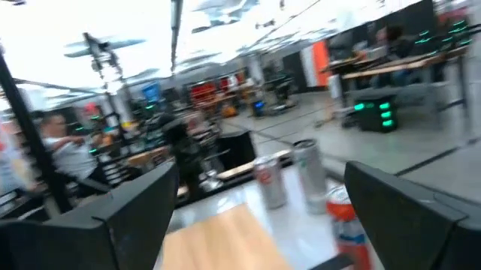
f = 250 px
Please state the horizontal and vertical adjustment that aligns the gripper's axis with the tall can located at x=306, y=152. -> Right: 12.3 centimeters, down: 15.7 centimeters.
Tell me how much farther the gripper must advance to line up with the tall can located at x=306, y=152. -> 36.6 centimeters.
